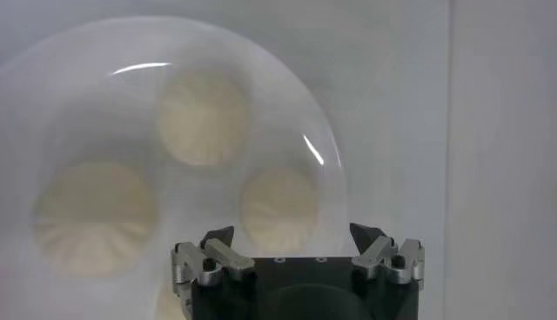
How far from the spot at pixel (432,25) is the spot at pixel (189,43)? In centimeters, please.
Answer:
35.9 centimeters
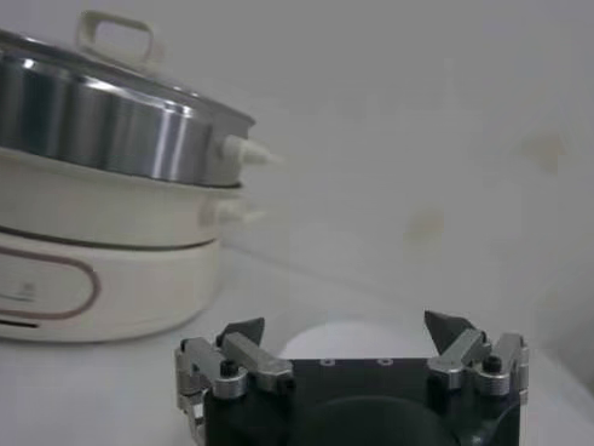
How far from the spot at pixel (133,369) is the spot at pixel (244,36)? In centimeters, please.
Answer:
60.3 centimeters
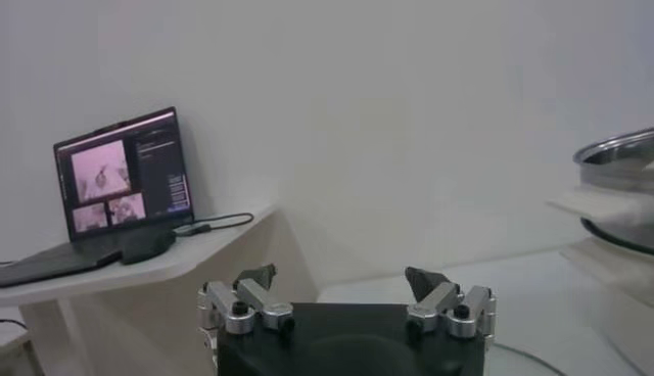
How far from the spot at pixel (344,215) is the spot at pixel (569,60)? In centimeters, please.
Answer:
49.3 centimeters
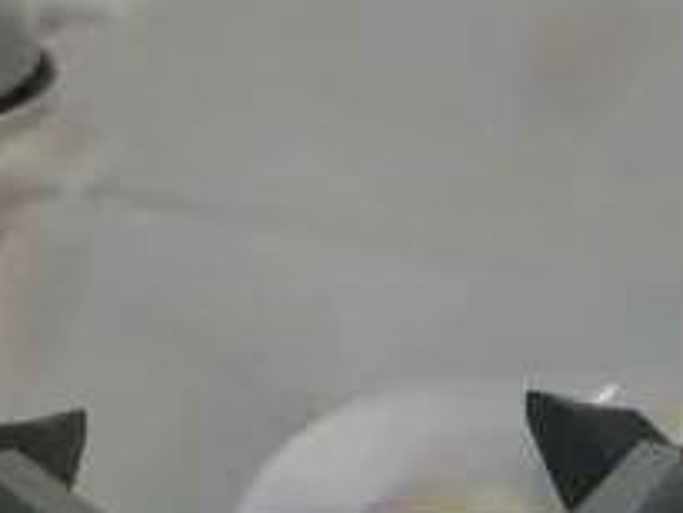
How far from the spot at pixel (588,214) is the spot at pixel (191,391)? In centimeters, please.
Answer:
28.1 centimeters
